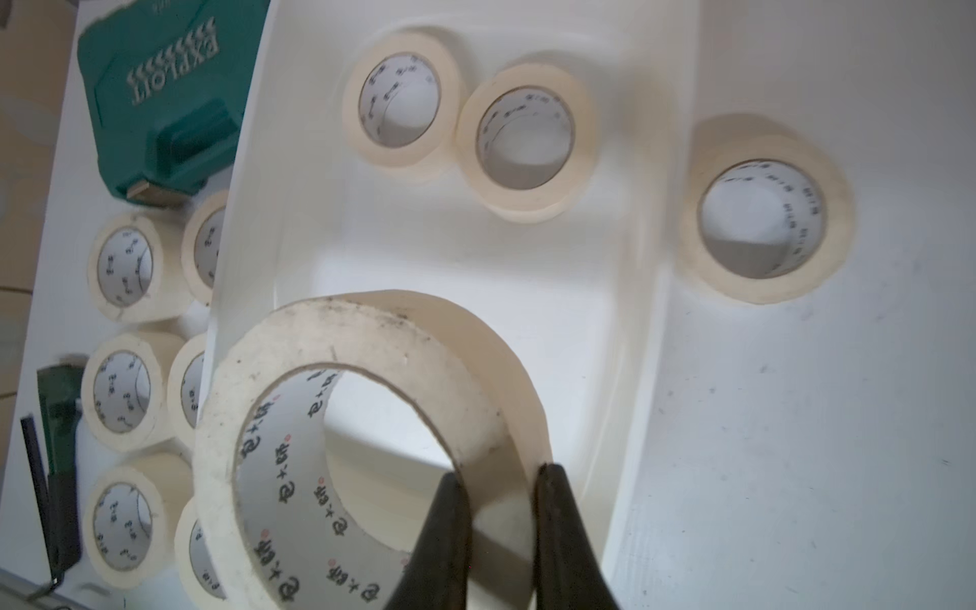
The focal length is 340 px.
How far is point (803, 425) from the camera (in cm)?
26.1
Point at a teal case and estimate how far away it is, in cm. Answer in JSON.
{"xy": [168, 56], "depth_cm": 33.7}
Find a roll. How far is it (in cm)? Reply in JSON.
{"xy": [526, 170], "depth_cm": 30.8}
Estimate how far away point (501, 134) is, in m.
0.32
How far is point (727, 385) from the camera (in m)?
0.27
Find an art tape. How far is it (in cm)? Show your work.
Position in the image: (137, 284)
Endpoints: (128, 213), (144, 321)
Size in the image = sqrt((144 - 128)^2 + (321 - 213)^2) = 109 px
Physical size: about 10.9 cm
Distance from the camera = focal length * physical size / size in the image = 340 * 10.9 / 109 = 34.0 cm
